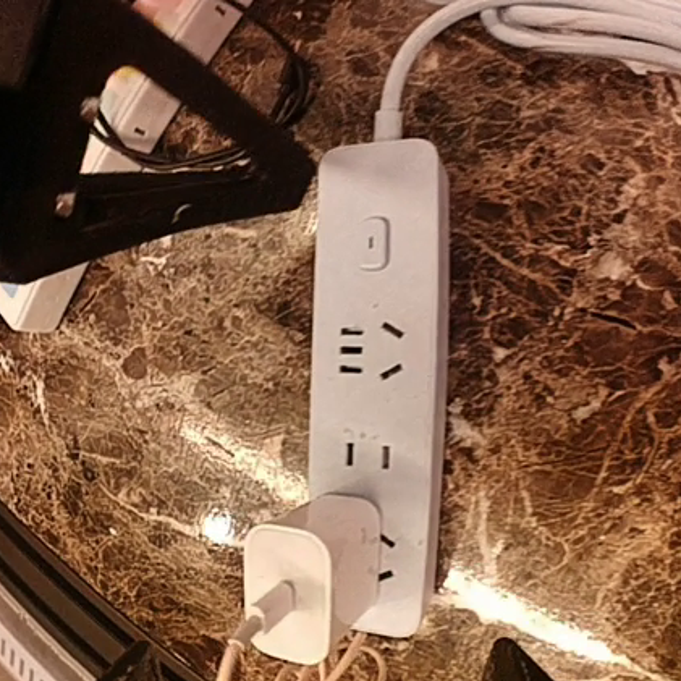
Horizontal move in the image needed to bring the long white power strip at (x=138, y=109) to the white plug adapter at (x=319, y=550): right.
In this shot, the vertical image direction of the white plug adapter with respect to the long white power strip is down.
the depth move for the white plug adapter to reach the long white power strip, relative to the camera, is farther
